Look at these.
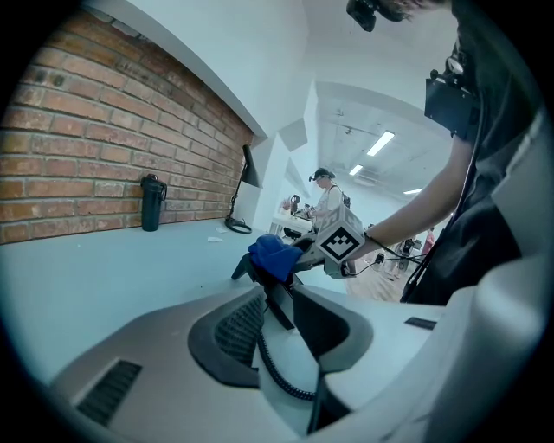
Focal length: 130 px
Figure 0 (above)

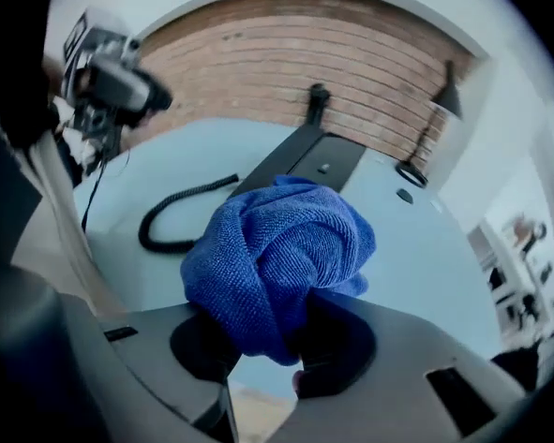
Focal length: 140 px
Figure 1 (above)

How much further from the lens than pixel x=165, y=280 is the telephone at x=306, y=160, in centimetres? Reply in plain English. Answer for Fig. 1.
I'd say 5.7 cm.
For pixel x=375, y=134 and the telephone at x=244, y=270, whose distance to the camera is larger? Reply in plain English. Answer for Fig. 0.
Pixel x=375, y=134 is more distant.
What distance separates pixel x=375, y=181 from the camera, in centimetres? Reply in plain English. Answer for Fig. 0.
421.0 cm or so.
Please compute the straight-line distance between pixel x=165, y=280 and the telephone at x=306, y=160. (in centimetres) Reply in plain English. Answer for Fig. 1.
I'd say 22.5 cm.
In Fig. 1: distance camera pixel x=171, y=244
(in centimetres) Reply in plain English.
I'd say 14.6 cm.
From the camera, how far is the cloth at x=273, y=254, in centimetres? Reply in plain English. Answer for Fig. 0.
Around 29.5 cm.
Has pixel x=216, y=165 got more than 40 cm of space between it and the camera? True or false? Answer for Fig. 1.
False.
